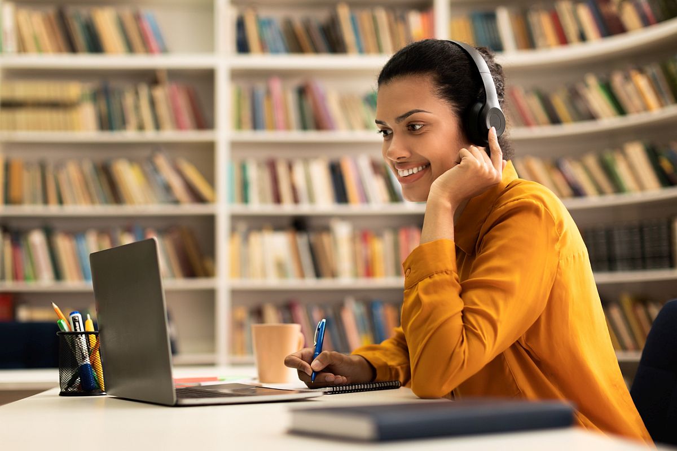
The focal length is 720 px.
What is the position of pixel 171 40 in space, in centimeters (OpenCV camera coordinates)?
(-92, -102, 397)

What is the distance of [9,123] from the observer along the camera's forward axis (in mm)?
3668

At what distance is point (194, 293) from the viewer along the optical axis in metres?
3.88

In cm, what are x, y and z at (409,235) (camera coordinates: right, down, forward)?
(37, 5, 369)

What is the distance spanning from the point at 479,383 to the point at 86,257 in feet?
9.40

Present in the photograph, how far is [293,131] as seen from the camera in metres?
3.77

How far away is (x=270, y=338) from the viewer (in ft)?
4.58

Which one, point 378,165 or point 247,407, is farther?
point 378,165

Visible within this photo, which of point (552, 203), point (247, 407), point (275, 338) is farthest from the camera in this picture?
point (275, 338)

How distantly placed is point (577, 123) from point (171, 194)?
209cm

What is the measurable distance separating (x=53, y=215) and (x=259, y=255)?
3.63ft

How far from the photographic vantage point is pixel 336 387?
119cm

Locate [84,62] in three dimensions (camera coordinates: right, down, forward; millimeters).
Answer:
(-1299, -832, 3676)

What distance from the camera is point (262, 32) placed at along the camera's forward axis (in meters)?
3.78

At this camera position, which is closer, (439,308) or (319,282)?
(439,308)

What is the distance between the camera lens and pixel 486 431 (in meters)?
0.65

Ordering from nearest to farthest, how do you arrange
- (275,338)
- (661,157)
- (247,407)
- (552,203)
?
1. (247,407)
2. (552,203)
3. (275,338)
4. (661,157)

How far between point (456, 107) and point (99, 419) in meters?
0.82

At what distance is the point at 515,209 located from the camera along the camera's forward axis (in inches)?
45.5

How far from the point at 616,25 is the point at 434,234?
286 cm

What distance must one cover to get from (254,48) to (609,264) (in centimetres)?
209

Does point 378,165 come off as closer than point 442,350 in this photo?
No

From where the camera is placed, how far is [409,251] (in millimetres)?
3662
